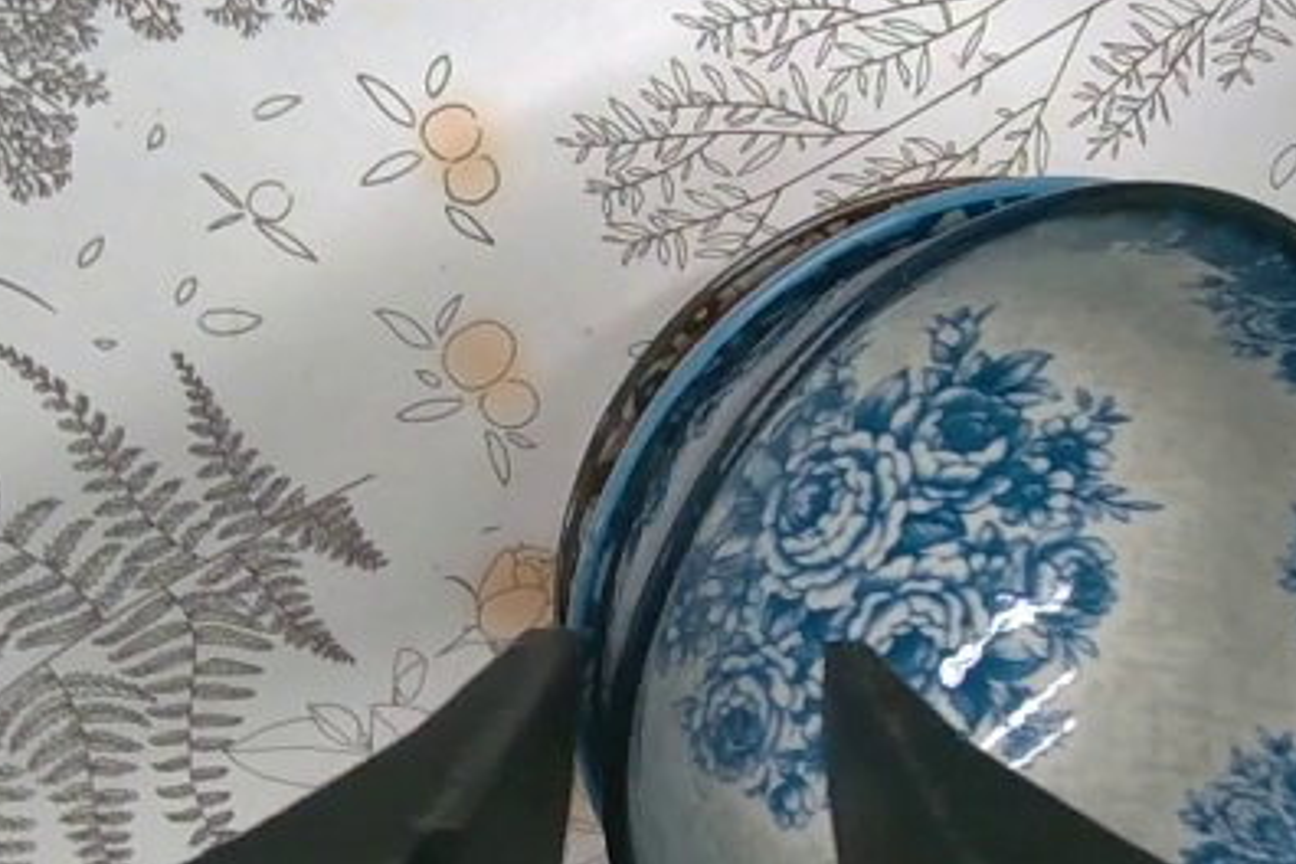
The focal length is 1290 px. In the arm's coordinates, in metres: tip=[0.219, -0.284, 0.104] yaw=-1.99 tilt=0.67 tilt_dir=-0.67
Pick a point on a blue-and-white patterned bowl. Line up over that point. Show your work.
Blue-and-white patterned bowl: at (1084, 453)
Going straight down, the gripper lands at: (660, 601)
Gap right in the image ≈ 0.065 m
Gap up in the image ≈ 0.017 m
Image right, in the arm's axes = (cos(yaw), sin(yaw)) = (cos(-1.99), sin(-1.99)) = (-0.407, -0.913)
Image up, in the arm's axes = (-sin(yaw), cos(yaw)) = (0.913, -0.407)
Move = gap right · image right + gap up · image up = 0.065 · (-0.407, -0.913) + 0.017 · (0.913, -0.407) = (-0.011, -0.066) m
Target = tip + move = (0.219, -0.284) + (-0.011, -0.066) = (0.208, -0.350) m
Length of the move = √((-0.011)² + (-0.066)²) = 0.067 m
Lined up already (within 0.02 m)? 0.067 ≥ 0.02, so no
